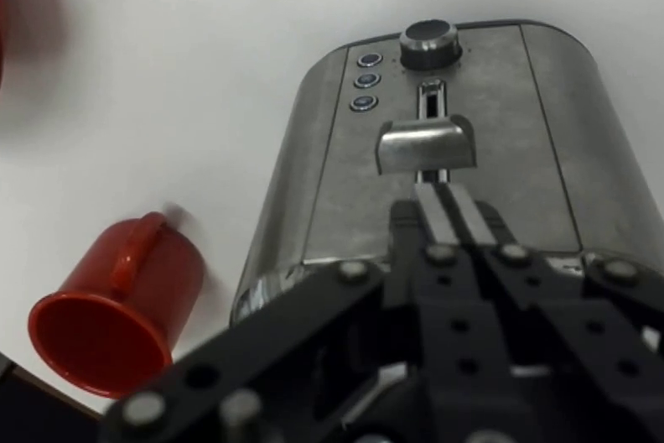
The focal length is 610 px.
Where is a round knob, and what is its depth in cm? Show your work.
Location: (429, 44)
Opposite edges: (400, 49), (458, 40)
Apparent size = √((458 − 400)² + (49 − 40)²) = 59 px
True size ≈ 2.4 cm
Depth = focal length × true size ÷ apparent size = 610 × 2.4 ÷ 59 = 24.8 cm
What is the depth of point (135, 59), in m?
0.35
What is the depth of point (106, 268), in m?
0.36
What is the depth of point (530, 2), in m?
0.29
